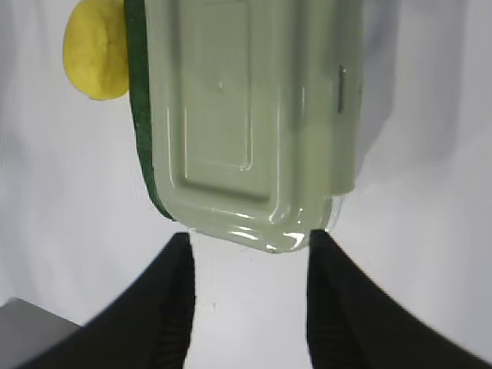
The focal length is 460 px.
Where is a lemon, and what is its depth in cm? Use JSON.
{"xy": [96, 47], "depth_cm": 28.5}
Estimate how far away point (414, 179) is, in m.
0.228
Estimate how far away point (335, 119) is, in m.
0.190
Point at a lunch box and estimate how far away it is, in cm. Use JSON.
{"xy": [238, 98], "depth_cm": 20.3}
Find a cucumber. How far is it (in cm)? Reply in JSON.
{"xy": [139, 98], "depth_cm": 27.1}
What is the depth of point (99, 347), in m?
0.070
